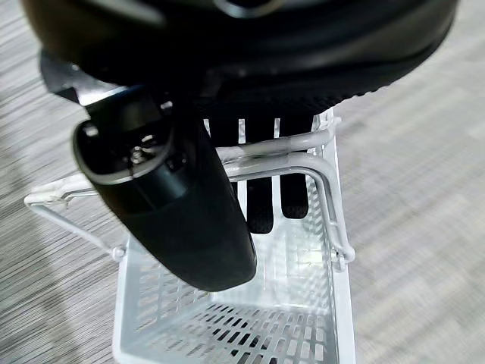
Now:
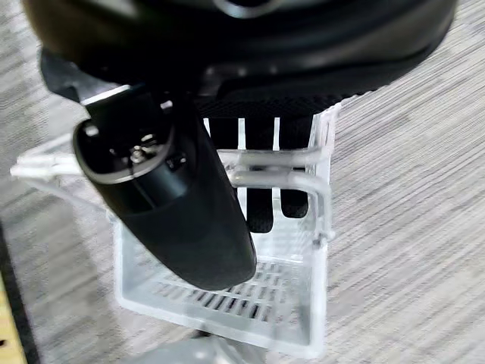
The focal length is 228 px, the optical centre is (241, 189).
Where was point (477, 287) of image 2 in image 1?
[429, 290]
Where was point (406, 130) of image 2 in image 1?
[355, 135]
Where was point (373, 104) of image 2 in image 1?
hidden
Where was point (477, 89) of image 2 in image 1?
[426, 90]
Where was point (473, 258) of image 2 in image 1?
[424, 261]
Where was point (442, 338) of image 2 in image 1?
[394, 345]
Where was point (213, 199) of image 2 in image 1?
on the gripper
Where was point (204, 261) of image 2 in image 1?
on the gripper
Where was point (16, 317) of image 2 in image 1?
out of view
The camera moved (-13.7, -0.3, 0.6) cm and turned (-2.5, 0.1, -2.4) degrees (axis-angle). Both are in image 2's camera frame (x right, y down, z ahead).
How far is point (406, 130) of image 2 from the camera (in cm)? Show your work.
Same point in image 1: (355, 135)
Lens distortion: small
Corrected for the turn = (355, 135) rotated by (2.5, -0.1, 2.4) degrees = (358, 129)
Shift in x = 358 − 406 = -48 px
Pixels from centre = 358 − 241 = 117 px
Depth = (focal length × move right − pixels from centre × move ahead) ÷ shift = (228 × (-13.7) − 117 × 0.6) ÷ (-48) = (-3123.6 − 70.2) ÷ (-48) = -3193.8 ÷ (-48) = 66.5 cm
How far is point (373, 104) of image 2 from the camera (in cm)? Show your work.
Same point in image 1: hidden, so can't triangulate
Depth ≈ 70.4 cm
